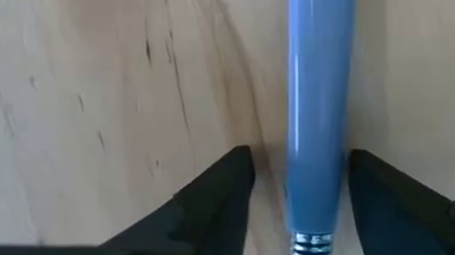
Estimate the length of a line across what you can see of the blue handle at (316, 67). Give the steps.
True span ≈ 1.6 cm
Edges: (288, 67), (349, 67)
Apparent span = 349 − 288 = 61 px
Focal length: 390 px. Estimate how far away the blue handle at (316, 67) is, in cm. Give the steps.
Distance from the camera = focal length × true span / apparent span = 390 × 1.6 / 61 = 10.2 cm
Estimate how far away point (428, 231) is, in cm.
6.5
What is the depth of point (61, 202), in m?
0.120
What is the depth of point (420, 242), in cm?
6.8
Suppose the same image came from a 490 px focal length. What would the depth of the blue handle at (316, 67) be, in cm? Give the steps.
Distance from the camera = focal length × true span / apparent span = 490 × 1.6 / 61 = 12.9 cm
